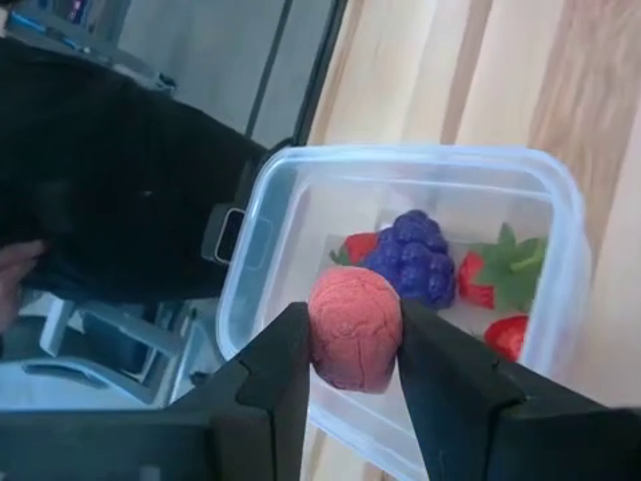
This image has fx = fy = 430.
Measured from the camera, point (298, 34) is 192 cm away.
